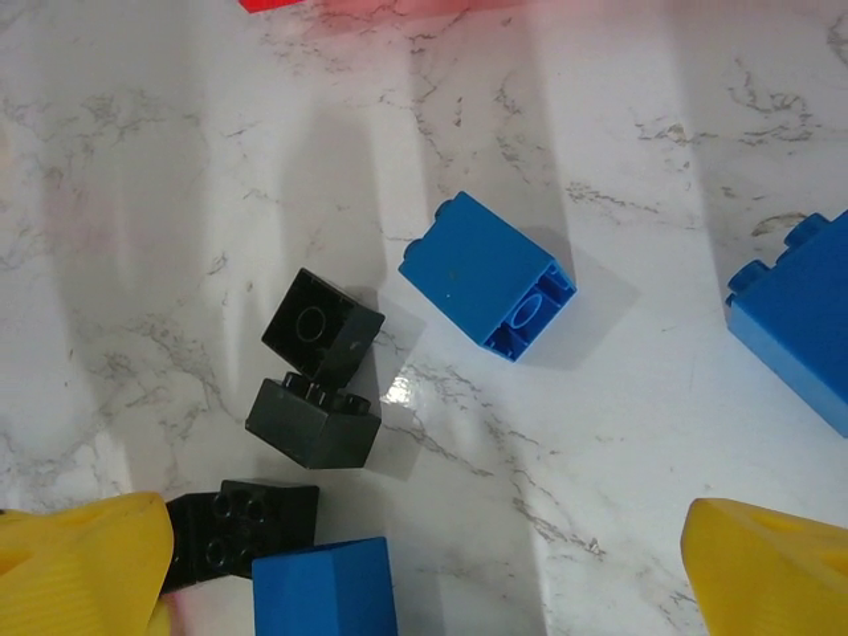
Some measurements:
> If the image were flipped so that left becomes right, which side of the blue brick near (x=325, y=590) would the blue lego near (x=490, y=278) be on, left or right?
left
> Looking through the back of a transparency of this image, is the blue brick near (x=325, y=590) on the right or left of the blue lego near (x=490, y=278)?
right
